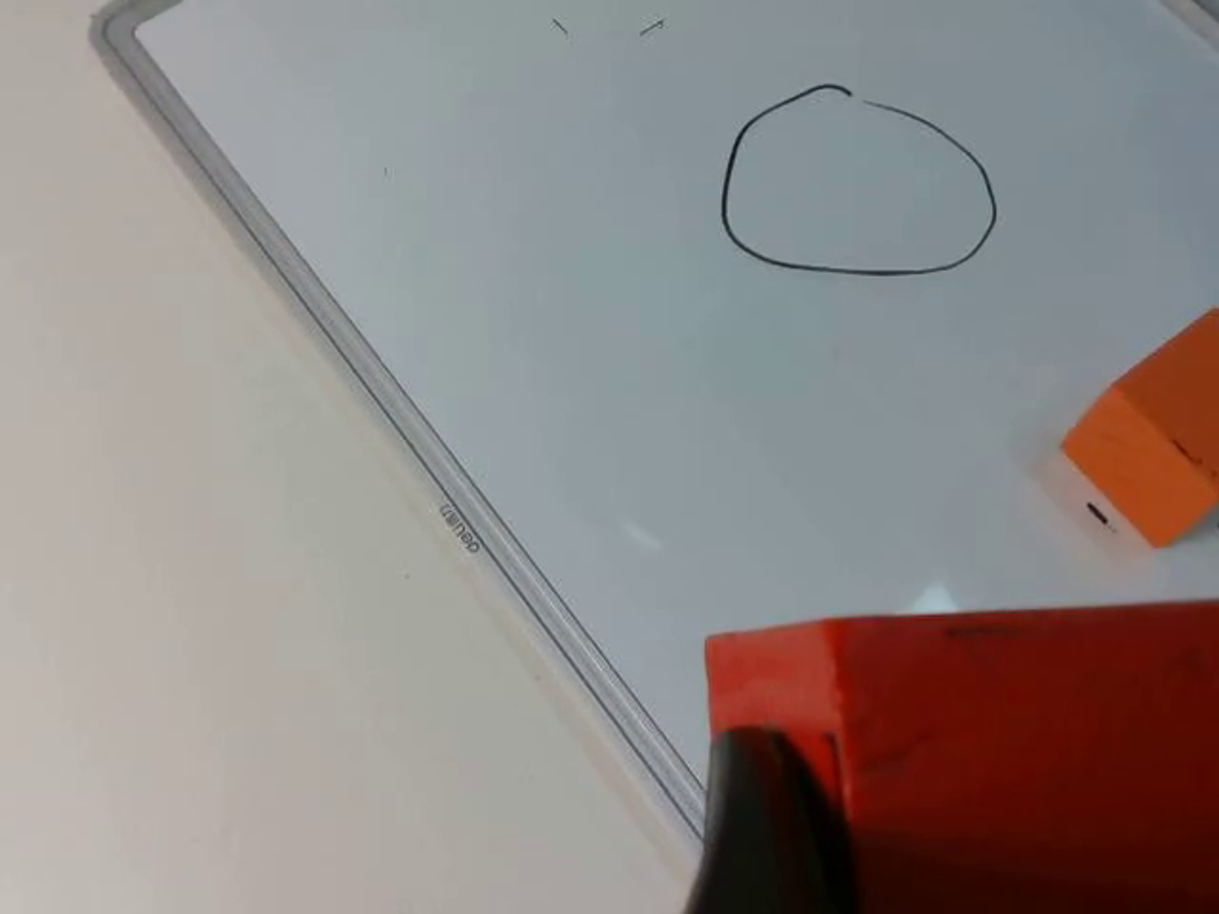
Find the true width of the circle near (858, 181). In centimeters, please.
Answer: roughly 10.6 cm
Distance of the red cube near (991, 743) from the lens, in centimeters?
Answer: roughly 10.7 cm
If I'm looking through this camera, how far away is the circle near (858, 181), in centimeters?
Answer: roughly 47.4 cm
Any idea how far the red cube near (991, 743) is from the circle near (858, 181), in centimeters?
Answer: roughly 40.0 cm
